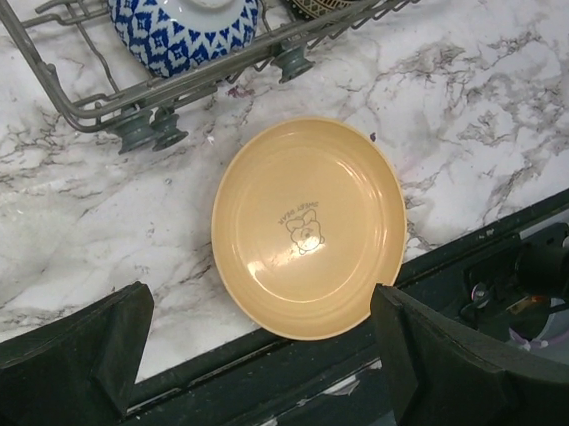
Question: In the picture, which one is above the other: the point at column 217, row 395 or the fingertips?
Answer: the fingertips

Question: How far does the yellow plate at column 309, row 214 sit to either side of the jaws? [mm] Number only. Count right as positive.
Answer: 37

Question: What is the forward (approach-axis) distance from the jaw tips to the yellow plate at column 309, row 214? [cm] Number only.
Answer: 18.4

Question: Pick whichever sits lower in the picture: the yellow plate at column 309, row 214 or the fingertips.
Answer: the fingertips

